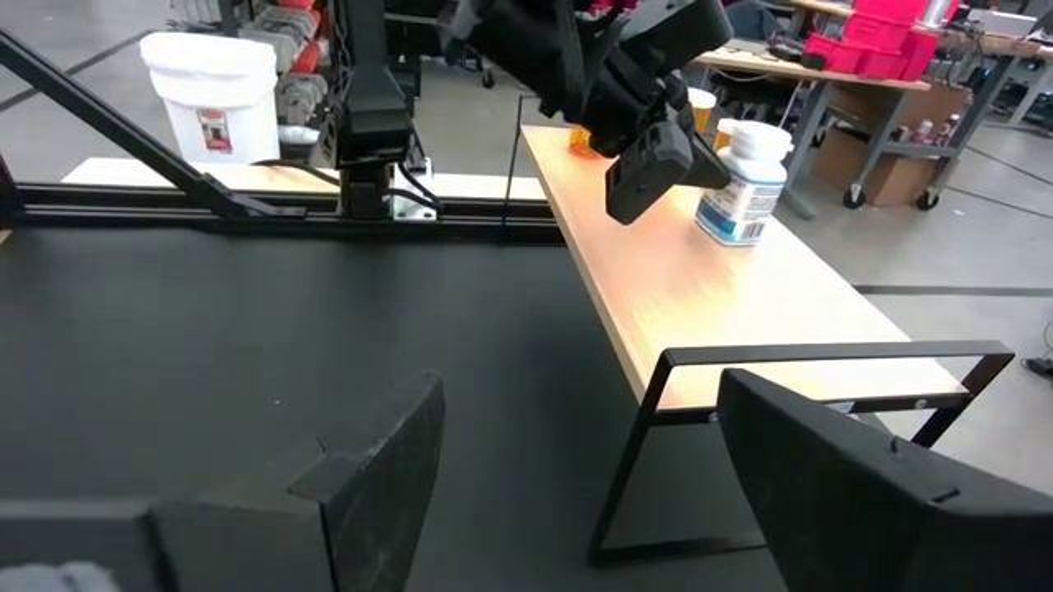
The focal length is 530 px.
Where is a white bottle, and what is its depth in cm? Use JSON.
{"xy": [736, 208], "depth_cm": 39.5}
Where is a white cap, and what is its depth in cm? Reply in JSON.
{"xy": [762, 140], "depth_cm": 38.0}
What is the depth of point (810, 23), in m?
3.263
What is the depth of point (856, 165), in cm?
317.8
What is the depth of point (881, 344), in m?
0.273
